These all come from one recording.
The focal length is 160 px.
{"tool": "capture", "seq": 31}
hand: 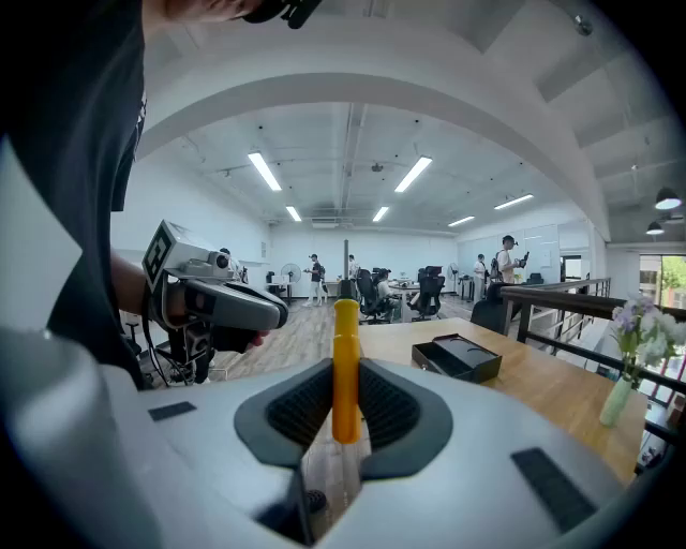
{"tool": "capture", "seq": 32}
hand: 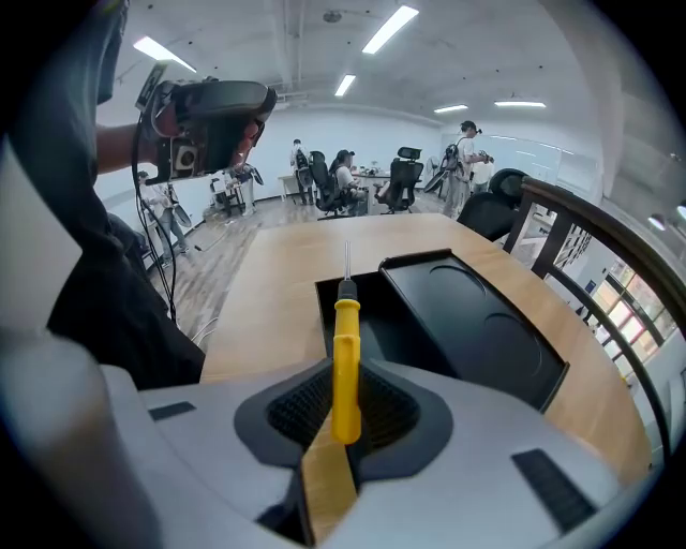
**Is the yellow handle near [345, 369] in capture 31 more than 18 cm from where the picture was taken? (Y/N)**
N

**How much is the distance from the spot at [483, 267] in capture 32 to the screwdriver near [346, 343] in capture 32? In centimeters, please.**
43

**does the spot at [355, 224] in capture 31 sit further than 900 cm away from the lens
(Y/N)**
N

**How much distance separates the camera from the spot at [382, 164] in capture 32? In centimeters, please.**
436

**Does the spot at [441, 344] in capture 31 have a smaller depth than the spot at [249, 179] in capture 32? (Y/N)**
Y

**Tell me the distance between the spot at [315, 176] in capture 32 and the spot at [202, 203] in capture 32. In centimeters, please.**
369

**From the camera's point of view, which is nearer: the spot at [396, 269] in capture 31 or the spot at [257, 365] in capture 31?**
spot at [257, 365] in capture 31

